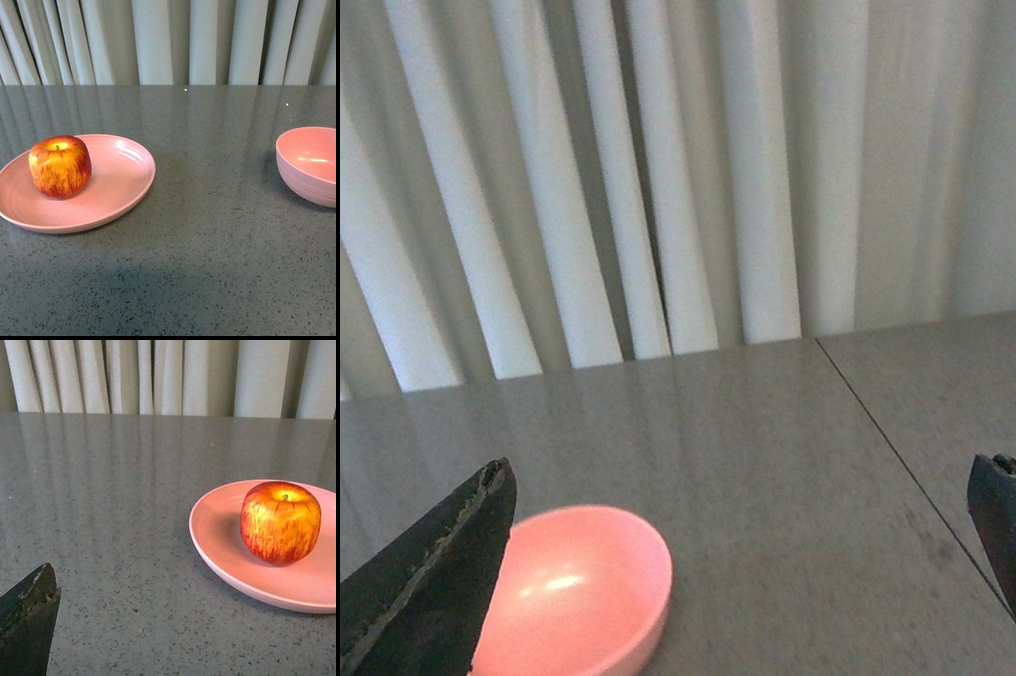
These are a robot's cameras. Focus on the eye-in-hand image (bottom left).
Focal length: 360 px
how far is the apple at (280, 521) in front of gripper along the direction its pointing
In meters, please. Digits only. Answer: 0.163
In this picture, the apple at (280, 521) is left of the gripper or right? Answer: right
